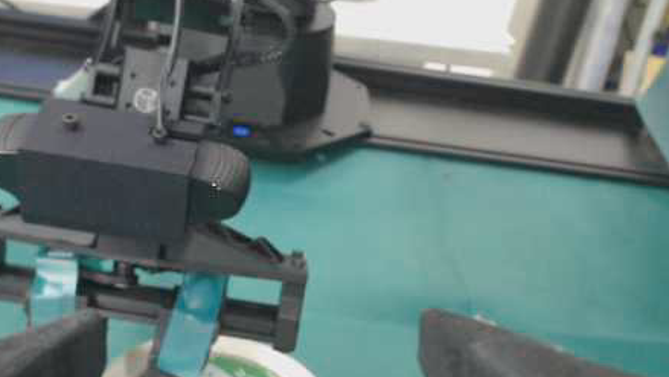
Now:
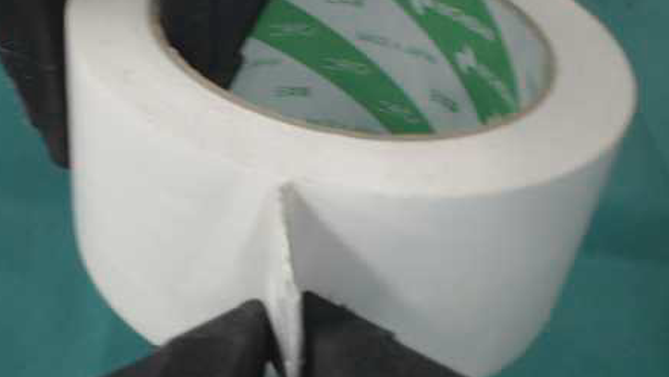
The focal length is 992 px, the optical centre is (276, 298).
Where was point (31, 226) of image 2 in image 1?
hidden
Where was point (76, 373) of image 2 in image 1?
hidden
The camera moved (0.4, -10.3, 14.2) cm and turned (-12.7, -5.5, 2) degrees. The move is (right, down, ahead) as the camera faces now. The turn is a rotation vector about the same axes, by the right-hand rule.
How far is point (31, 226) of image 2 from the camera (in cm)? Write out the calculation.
Same point in image 1: hidden, so can't triangulate
Estimated depth ~ 45.5 cm
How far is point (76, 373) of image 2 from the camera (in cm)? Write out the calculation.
Same point in image 1: hidden, so can't triangulate
Estimated depth ~ 39.5 cm
